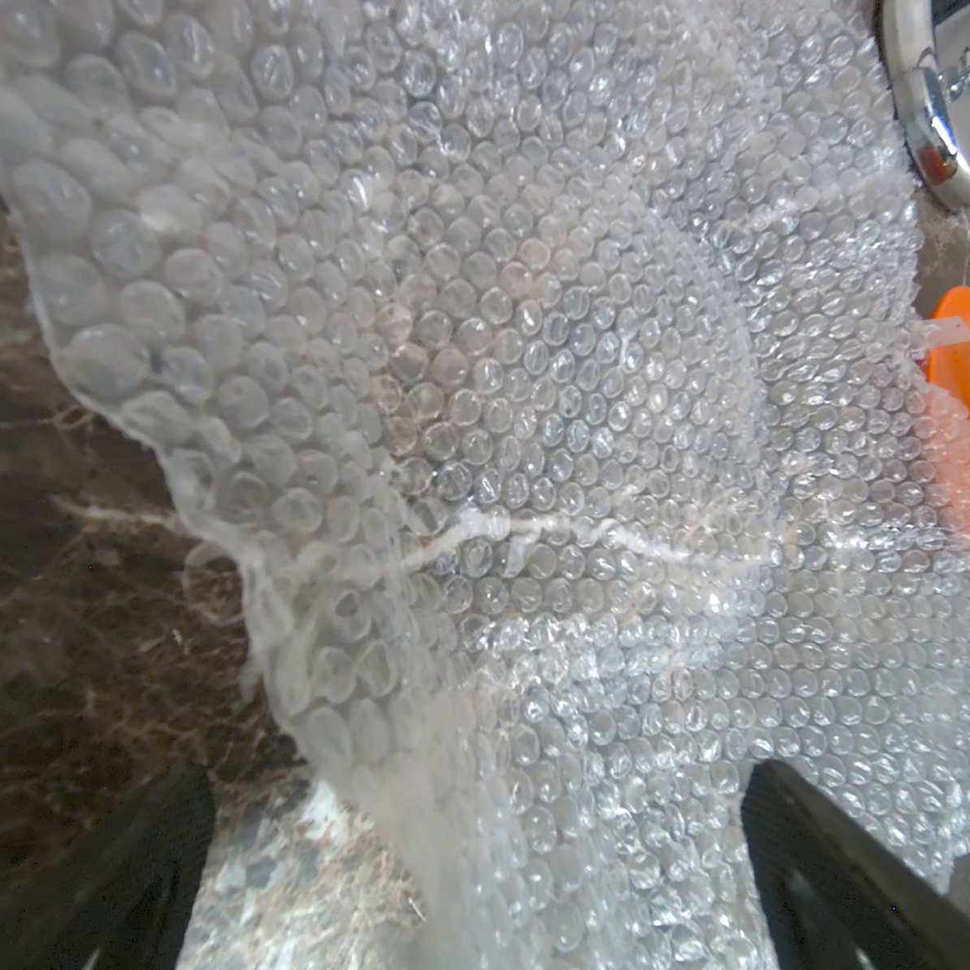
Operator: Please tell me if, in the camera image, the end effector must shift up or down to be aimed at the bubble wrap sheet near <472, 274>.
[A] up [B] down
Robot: [A] up
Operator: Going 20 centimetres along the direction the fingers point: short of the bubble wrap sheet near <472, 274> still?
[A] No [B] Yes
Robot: [A] No
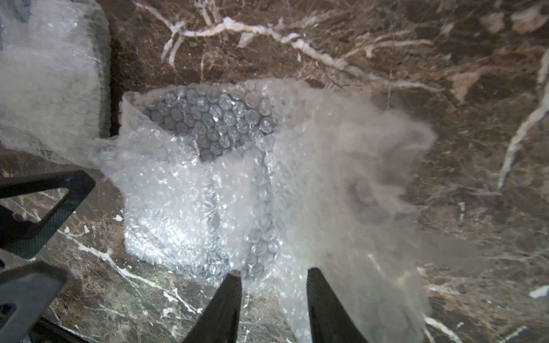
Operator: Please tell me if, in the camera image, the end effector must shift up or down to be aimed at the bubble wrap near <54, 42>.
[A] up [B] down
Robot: [A] up
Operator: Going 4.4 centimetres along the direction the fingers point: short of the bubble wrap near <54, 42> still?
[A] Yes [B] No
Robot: [A] Yes
